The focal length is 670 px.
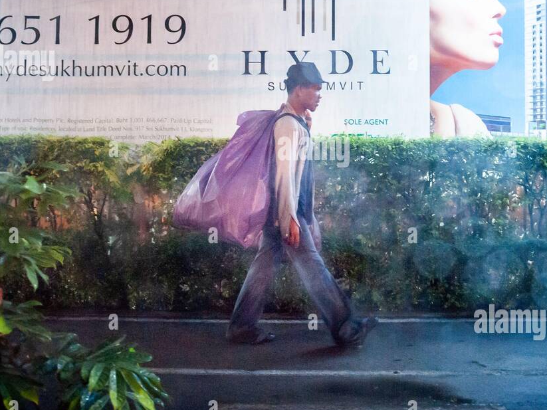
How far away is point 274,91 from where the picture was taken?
628 centimetres

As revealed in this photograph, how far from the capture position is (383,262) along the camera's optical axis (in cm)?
654

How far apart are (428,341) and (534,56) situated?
9.66 ft

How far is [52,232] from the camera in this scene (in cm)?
677

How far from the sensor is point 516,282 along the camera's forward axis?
6.53 metres

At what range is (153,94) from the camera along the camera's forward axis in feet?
21.1

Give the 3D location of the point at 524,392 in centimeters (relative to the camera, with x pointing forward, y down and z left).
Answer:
(497, 141, -189)

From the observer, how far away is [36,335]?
3697mm

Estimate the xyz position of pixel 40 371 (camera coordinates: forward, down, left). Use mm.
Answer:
(3751, 905, 1264)

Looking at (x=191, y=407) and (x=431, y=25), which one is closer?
(x=191, y=407)

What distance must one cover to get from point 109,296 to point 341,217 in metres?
2.42

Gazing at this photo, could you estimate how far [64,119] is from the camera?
6.56 metres

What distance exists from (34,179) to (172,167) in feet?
10.2

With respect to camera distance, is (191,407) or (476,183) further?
(476,183)

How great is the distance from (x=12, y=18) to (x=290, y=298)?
3.80 metres

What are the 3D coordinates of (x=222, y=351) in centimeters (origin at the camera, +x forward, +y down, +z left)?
(588, 127, 44)

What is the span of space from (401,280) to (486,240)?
37.7 inches

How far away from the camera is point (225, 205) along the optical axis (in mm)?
6340

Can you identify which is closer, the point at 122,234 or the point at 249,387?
the point at 249,387

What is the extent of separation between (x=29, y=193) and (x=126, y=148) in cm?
308

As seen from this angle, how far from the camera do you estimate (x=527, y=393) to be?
4.96 meters
